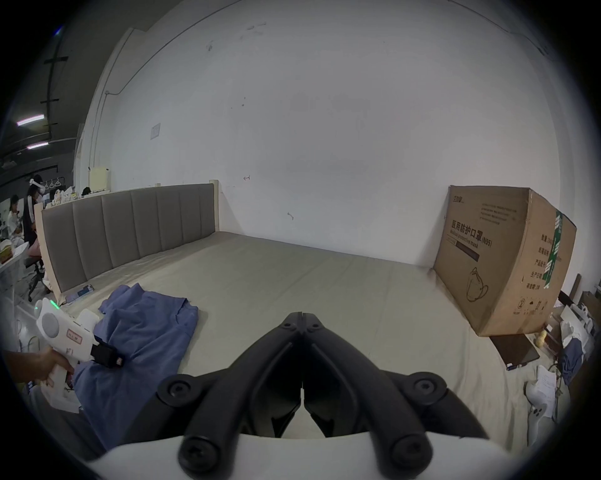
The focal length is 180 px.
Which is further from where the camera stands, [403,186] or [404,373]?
[403,186]

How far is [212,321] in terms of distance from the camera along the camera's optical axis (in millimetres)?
413

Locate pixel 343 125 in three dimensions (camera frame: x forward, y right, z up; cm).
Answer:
(84.5, 24.0, 64.4)

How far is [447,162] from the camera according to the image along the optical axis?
0.707 metres

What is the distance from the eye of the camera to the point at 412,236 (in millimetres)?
890

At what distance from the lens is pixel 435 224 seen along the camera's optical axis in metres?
0.828

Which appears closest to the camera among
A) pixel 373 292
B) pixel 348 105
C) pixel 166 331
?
pixel 166 331

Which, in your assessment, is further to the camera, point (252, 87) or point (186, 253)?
point (252, 87)

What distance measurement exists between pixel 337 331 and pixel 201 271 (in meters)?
0.567

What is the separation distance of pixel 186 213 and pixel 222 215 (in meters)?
0.327

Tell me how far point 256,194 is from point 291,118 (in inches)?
21.22

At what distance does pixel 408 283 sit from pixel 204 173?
4.972 ft

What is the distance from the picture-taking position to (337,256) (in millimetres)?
947

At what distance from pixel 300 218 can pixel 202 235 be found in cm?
68.2

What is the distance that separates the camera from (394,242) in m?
0.931

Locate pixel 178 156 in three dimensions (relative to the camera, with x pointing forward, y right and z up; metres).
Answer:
(1.242, -1.091, 0.758)

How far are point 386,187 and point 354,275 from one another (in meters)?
0.514

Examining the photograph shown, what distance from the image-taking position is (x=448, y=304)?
0.519 metres

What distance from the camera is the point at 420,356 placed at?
320 mm

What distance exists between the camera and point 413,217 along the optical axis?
33.99 inches

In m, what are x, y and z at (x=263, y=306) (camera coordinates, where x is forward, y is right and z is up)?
(0.506, -0.112, -0.199)

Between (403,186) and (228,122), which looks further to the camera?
(228,122)

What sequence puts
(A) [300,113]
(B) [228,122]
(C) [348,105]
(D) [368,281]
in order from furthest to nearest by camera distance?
(B) [228,122] > (A) [300,113] > (C) [348,105] > (D) [368,281]
